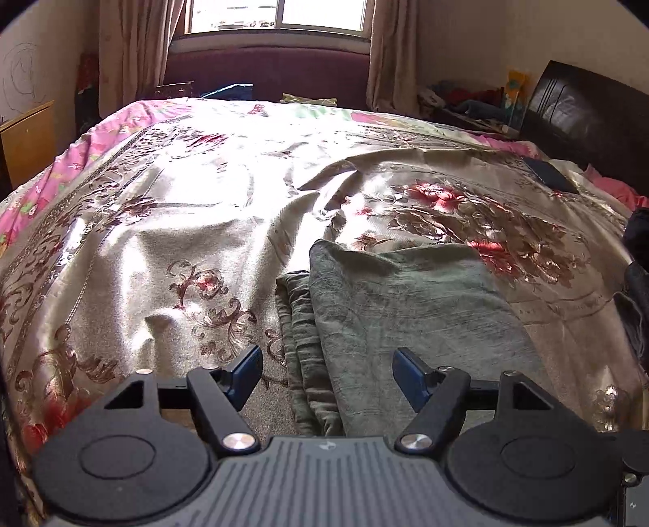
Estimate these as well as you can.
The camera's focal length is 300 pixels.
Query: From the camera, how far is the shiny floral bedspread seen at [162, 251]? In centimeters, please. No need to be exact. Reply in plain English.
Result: Relative to the camera, the shiny floral bedspread seen at [162, 251] sits at a depth of 26 cm.
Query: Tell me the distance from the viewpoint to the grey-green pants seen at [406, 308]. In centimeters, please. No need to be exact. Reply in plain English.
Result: The grey-green pants seen at [406, 308] sits 23 cm from the camera.
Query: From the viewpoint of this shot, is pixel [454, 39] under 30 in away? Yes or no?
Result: No.
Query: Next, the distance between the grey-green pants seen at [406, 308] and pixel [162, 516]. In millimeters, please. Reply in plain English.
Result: As the crow flies, the grey-green pants seen at [406, 308] to pixel [162, 516] is 217 mm.
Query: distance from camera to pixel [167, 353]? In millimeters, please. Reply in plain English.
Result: Pixel [167, 353] lies at roughly 195 mm from the camera.
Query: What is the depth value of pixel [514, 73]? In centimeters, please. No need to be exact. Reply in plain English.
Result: The distance between the lens and pixel [514, 73] is 119 cm.
